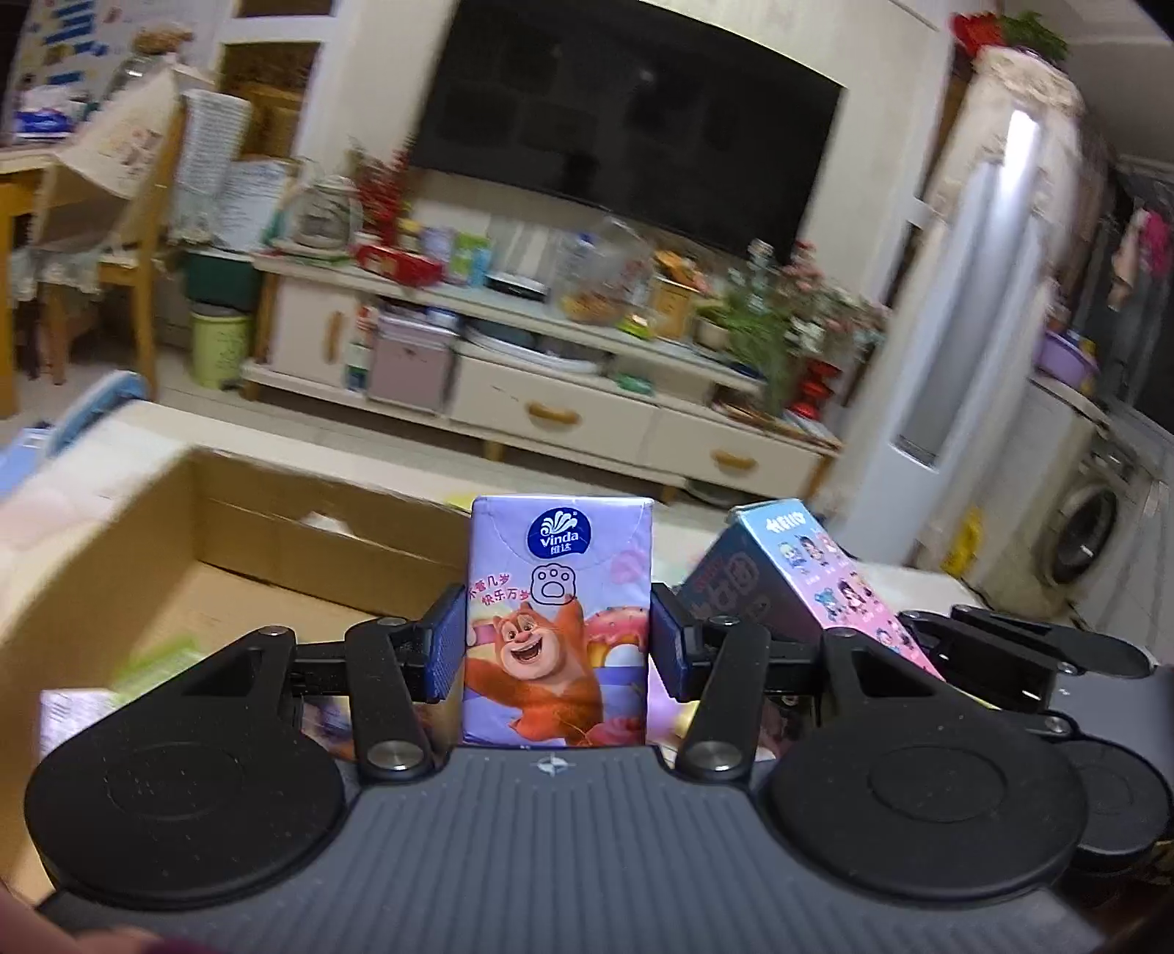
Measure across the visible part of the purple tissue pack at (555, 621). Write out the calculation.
Actual span ≈ 4.3 cm
Opposite edges: (466, 618), (647, 625)
Span in the image = √((647 − 466)² + (625 − 618)²) = 181 px
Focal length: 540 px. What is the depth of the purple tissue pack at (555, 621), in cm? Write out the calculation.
Distance = focal length × actual span ÷ span in the image = 540 × 4.3 ÷ 181 = 12.8 cm
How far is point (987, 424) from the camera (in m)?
1.22
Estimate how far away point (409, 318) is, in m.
1.27
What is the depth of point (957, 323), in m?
1.21
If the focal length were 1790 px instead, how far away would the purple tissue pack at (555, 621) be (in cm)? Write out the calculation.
Distance = focal length × actual span ÷ span in the image = 1790 × 4.3 ÷ 181 = 42.5 cm
